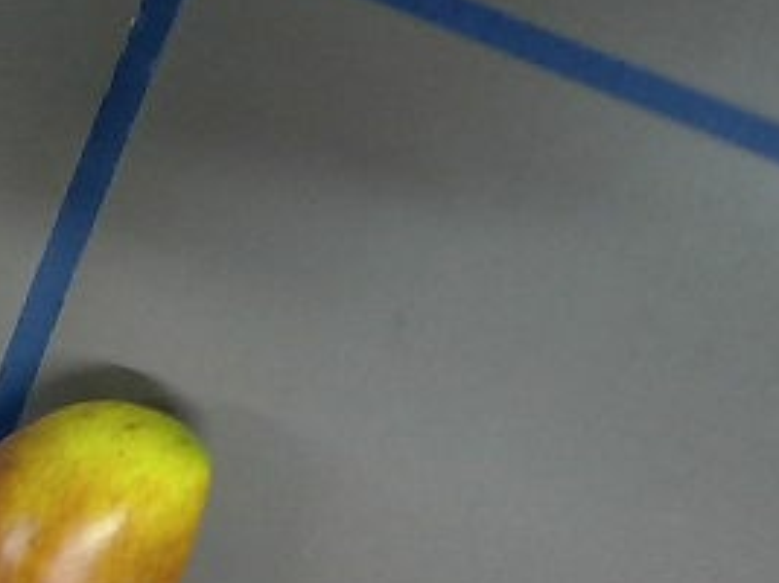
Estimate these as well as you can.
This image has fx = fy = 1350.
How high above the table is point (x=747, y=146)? ~0.0 cm
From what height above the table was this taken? ~33.2 cm
